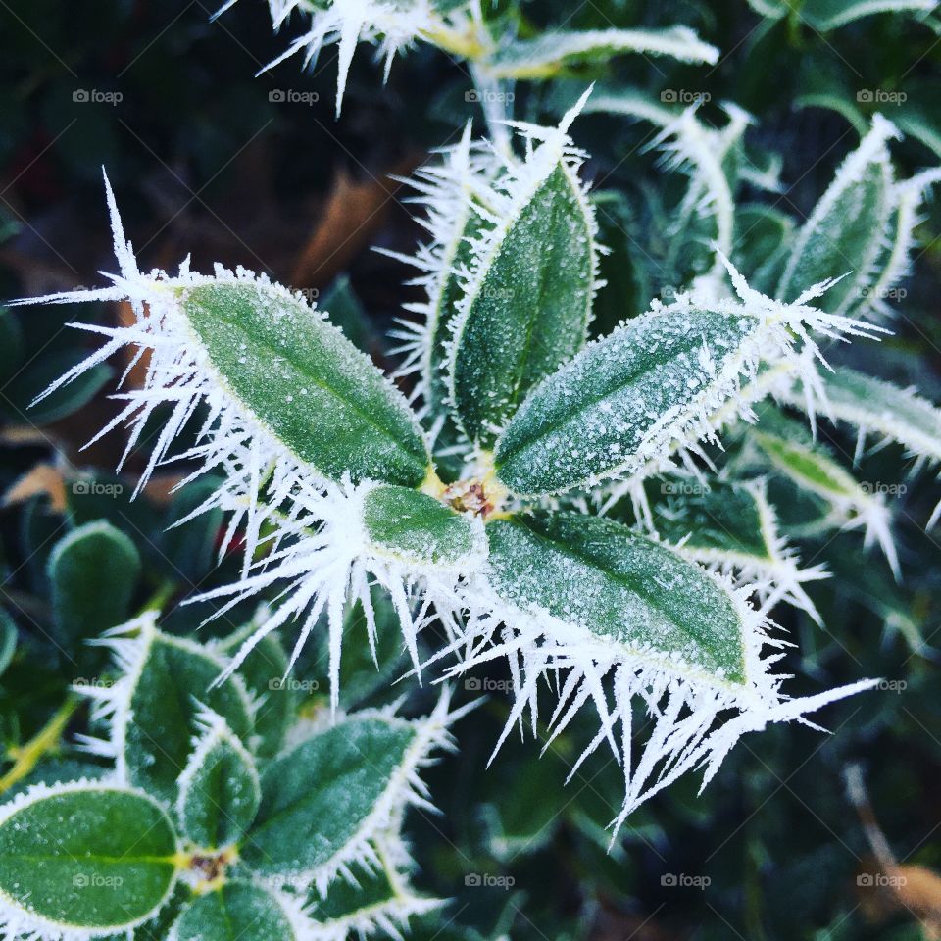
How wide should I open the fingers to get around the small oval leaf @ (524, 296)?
16 mm
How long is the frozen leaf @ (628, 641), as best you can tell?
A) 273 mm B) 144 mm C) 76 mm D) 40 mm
D) 40 mm
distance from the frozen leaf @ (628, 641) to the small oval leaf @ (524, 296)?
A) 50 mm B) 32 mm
A) 50 mm
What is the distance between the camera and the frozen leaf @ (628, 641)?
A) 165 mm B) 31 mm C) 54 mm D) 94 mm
A) 165 mm
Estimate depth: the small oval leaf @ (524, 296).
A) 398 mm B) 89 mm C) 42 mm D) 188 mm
D) 188 mm
